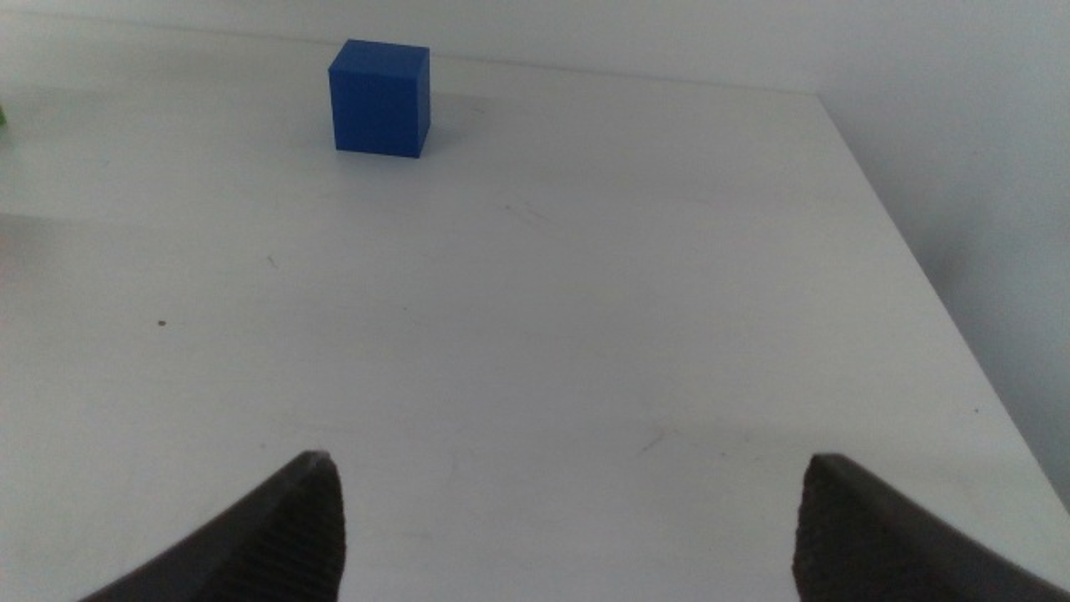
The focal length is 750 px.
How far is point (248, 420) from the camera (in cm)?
29.6
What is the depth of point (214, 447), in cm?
28.5
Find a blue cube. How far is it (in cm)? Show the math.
Location: (380, 72)
Edges: (378, 44), (378, 153)
Apparent span = 153 - 44 = 109 px
Physical span ≈ 6.5 cm
Distance = focal length * physical span / apparent span = 750 * 6.5 / 109 = 44.7 cm
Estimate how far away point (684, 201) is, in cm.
46.7
